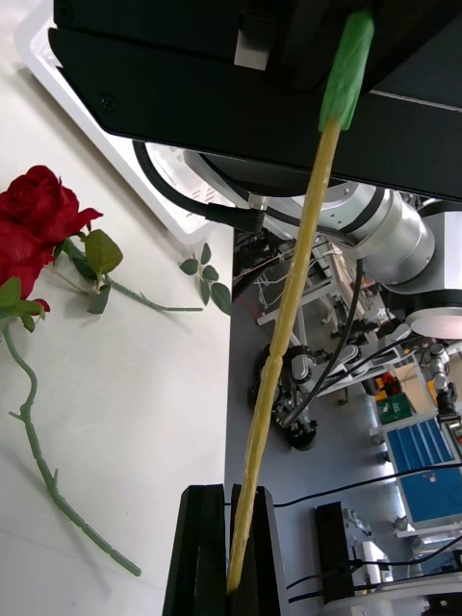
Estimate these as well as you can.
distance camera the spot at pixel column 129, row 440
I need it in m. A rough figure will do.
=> About 0.38 meters from the camera.
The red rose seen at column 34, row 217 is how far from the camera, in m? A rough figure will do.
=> I'd estimate 0.31 meters.
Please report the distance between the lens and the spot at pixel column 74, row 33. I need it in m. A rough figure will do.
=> It's 0.08 meters away.
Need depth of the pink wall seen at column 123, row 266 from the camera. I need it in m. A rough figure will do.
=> I can't spot any pink wall.
